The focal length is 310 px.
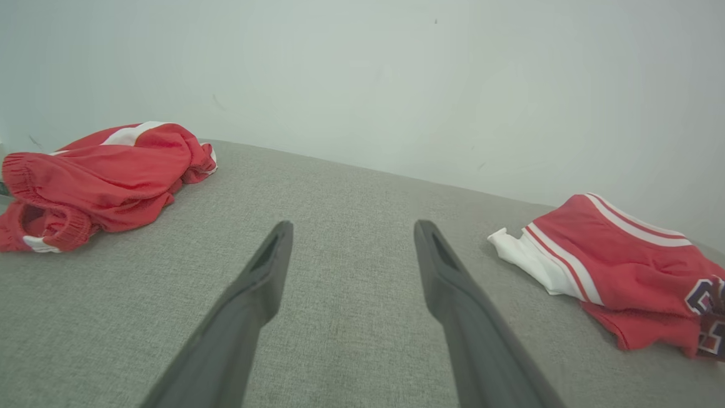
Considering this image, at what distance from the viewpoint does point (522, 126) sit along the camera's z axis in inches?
25.44

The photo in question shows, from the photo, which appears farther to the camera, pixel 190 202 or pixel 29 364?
pixel 190 202

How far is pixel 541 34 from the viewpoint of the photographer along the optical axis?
57.6 centimetres

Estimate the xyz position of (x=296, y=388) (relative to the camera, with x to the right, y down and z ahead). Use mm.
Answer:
(-41, 116, 181)

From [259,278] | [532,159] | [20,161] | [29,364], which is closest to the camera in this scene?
[259,278]

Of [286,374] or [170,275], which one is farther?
[170,275]

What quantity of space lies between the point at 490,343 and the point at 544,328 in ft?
0.80

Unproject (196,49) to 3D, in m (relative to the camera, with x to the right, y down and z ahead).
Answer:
(-0.327, -0.307, 0.596)

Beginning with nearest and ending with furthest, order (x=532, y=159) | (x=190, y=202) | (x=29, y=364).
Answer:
1. (x=29, y=364)
2. (x=190, y=202)
3. (x=532, y=159)

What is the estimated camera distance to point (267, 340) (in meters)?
0.20

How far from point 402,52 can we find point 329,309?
52.9 centimetres

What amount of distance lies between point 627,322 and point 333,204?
30.0 centimetres

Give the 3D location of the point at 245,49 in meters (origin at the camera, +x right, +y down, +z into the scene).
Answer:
(-0.228, -0.302, 0.596)

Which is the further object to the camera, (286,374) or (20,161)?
(20,161)

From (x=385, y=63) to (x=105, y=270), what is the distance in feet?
1.83

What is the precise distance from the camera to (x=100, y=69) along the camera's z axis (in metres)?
0.61

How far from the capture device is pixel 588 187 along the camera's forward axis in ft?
2.29

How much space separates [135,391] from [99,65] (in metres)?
0.73

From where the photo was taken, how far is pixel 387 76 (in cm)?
61.3

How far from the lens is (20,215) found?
0.22 metres

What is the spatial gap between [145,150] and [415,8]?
50.7cm

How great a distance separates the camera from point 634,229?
0.955ft

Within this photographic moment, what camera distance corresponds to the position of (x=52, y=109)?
64.9 centimetres
